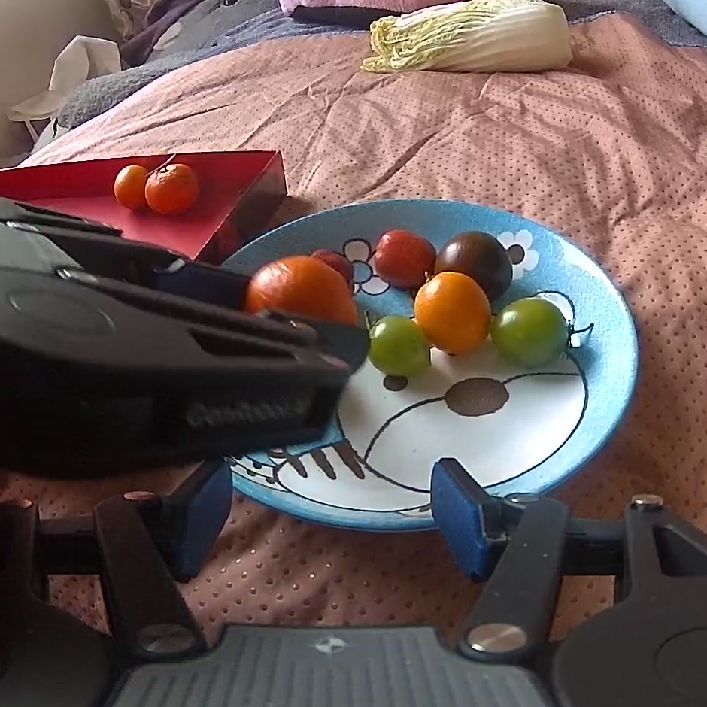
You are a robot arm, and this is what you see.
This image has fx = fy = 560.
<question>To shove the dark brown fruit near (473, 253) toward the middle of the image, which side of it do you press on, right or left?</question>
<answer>right</answer>
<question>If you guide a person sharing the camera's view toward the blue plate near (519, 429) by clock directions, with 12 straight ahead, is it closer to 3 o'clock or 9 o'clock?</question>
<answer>3 o'clock</answer>
